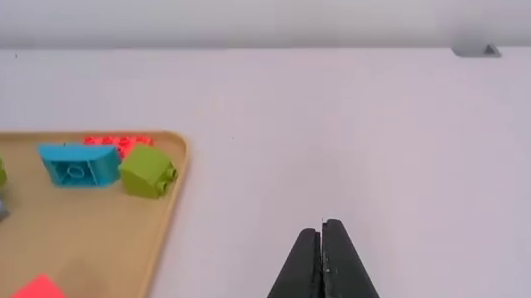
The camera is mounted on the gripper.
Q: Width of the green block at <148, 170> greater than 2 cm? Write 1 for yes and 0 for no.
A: 1
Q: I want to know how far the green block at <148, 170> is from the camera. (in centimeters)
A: 32.2 cm.
